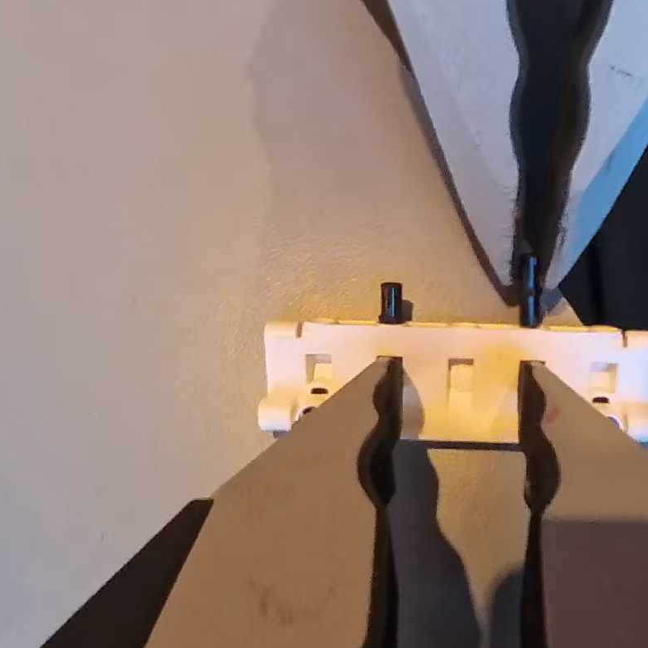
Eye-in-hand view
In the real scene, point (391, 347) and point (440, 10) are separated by 6 centimetres, point to point.
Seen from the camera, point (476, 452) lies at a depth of 15 centimetres.
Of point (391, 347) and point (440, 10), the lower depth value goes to point (440, 10).
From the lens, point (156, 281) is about 18 centimetres away.
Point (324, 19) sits 18 centimetres from the camera.
